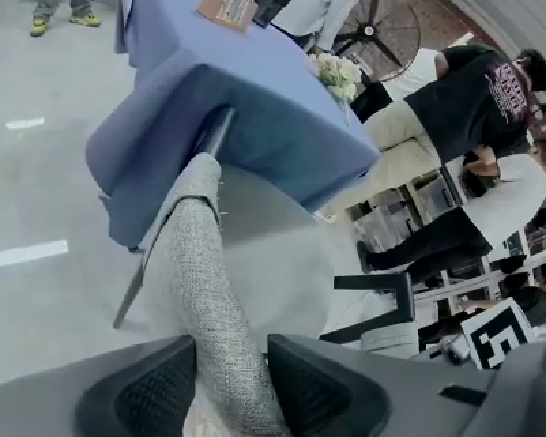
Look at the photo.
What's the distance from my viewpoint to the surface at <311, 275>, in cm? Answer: Approximately 47.2 cm.
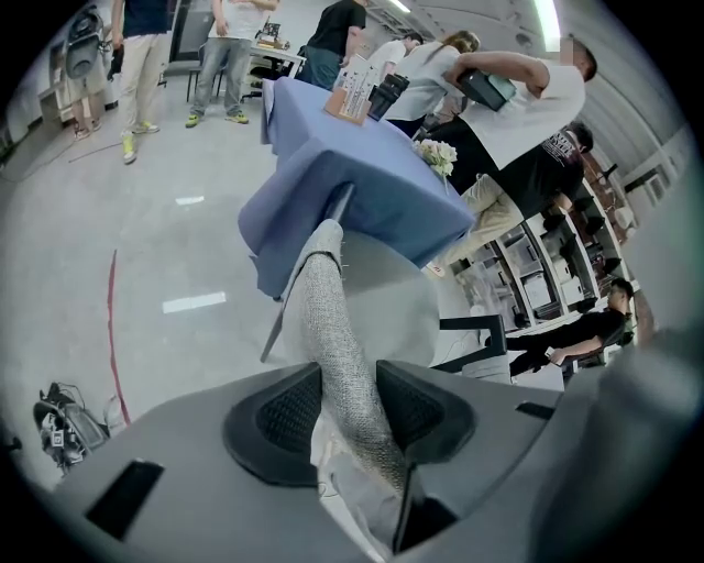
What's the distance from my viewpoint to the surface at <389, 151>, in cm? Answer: Approximately 28.8 cm.
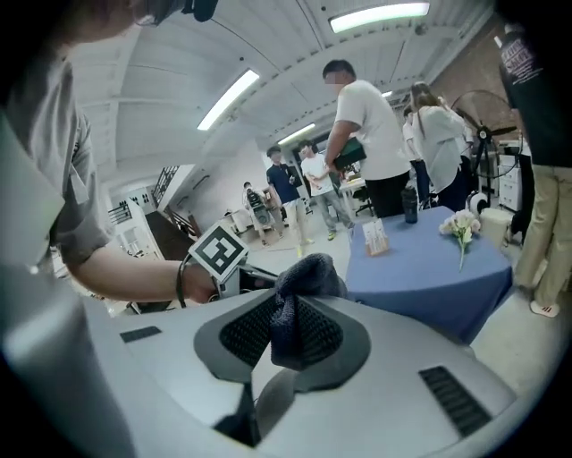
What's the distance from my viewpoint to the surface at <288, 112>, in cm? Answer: Approximately 268.0 cm.
